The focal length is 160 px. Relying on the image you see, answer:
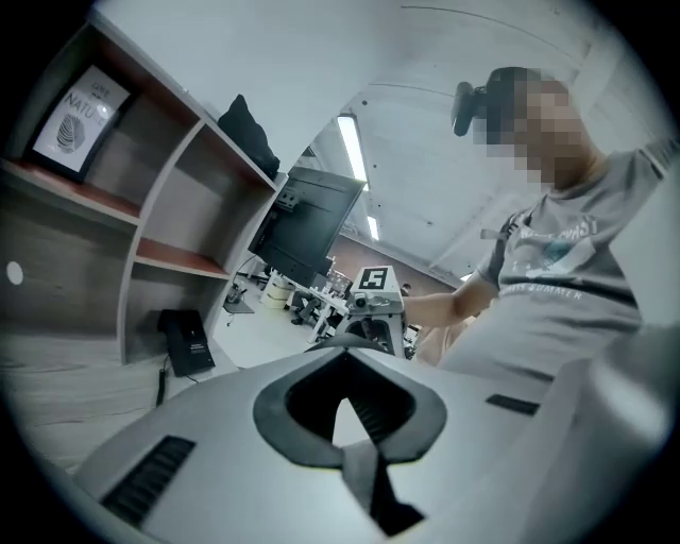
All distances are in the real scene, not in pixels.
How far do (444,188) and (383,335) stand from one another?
2497 millimetres

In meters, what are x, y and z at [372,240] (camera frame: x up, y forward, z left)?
(0.925, 4.861, -0.927)

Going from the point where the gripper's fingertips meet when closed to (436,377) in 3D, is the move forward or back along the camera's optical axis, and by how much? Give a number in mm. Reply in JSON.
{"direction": "back", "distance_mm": 51}

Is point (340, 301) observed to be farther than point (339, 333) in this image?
Yes

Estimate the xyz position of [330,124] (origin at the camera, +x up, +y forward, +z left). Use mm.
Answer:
(1936, 1692, 152)

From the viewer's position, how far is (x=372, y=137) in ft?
5.68

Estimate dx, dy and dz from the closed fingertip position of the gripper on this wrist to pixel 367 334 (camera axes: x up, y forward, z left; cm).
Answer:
(-6.0, 16.1, -3.6)

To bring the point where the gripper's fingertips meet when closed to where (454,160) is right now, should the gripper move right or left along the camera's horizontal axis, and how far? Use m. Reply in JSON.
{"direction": "right", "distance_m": 1.290}

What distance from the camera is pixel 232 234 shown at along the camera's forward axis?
421 mm

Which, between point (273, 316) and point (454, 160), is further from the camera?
point (273, 316)

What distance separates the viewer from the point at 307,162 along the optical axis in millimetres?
2780

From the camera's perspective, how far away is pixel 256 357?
145.9 centimetres

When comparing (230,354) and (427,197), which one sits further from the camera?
(427,197)

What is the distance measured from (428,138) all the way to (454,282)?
13.607 ft

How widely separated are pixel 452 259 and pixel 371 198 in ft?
8.46

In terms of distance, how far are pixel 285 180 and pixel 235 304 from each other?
3.192 feet

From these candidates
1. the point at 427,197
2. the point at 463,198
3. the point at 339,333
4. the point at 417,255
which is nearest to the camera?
the point at 339,333

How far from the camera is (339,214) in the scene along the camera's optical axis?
0.86 m

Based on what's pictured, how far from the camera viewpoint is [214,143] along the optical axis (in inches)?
9.52

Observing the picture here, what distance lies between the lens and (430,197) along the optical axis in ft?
7.35

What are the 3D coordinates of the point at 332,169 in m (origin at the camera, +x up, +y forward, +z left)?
(1.950, 2.789, 0.200)

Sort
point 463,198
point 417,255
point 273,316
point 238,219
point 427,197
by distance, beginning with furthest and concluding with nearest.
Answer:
point 417,255, point 273,316, point 427,197, point 463,198, point 238,219

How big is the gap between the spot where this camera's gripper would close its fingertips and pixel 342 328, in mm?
172

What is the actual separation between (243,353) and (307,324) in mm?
1645

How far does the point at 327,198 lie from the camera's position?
90.0 cm

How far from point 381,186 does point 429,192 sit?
861 millimetres

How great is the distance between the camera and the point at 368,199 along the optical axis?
3.20m
